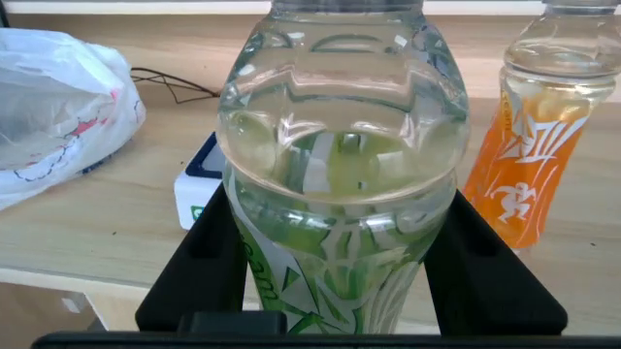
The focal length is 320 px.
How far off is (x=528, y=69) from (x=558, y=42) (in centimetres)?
2.1

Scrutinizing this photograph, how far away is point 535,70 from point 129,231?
37.5 centimetres

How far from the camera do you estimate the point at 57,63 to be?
49.8cm

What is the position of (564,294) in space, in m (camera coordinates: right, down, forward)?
(0.207, 0.097, 0.256)

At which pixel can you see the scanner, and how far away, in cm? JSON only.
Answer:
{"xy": [194, 184], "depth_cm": 29.0}

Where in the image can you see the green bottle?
[339, 145]

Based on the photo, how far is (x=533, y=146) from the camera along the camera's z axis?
0.220 m

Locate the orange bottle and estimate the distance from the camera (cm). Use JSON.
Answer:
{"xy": [529, 145], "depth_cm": 22.3}

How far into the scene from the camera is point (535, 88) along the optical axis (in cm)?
21.1

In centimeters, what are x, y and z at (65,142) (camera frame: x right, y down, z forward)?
(-37.2, -4.8, 49.1)

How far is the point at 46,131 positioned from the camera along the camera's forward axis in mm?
522

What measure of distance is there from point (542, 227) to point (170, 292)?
0.290m

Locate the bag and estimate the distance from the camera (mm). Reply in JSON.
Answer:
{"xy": [58, 107], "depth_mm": 541}

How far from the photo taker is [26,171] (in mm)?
376

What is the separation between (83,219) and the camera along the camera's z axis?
34.3 centimetres

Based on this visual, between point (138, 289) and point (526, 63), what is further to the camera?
point (138, 289)

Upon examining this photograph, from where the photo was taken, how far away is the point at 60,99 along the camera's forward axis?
533 mm

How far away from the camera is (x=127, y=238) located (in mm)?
318

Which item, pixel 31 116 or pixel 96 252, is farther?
pixel 31 116

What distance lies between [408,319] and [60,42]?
23.93 inches

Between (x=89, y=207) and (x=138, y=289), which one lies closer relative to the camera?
(x=138, y=289)
